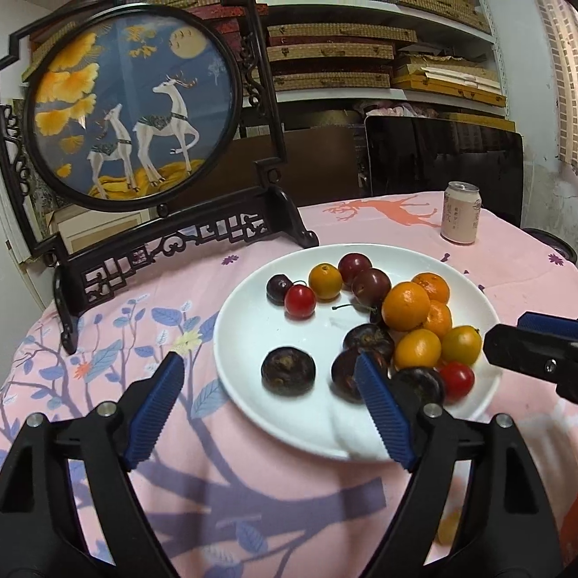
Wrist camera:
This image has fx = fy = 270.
If the pale drink can at (x=462, y=199) were nudged toward the picture's centre line, which way would it travel, right or left? Format: JSON
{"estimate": "left"}

Dragging both straight at the camera, does the orange at (x=405, y=306) reach it after the pale drink can at (x=462, y=199)? Format: JSON
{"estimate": "no"}

If the hand sits mid-frame, which side of it, right or left, has more room to spare because of the pale drink can at (x=462, y=199)? Format: JSON
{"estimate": "left"}

